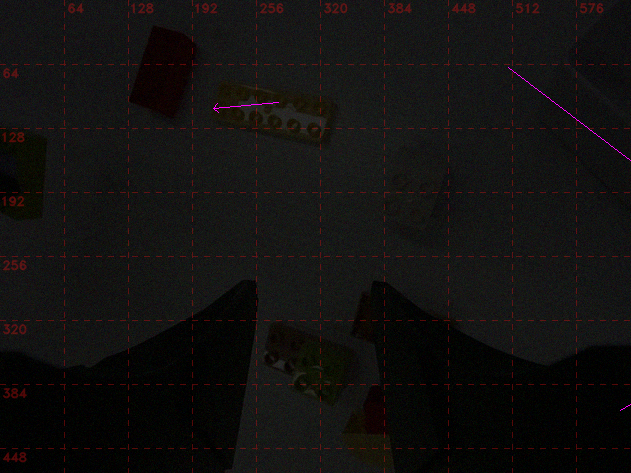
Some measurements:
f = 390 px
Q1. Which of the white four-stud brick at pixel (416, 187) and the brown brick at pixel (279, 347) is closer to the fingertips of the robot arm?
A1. white four-stud brick

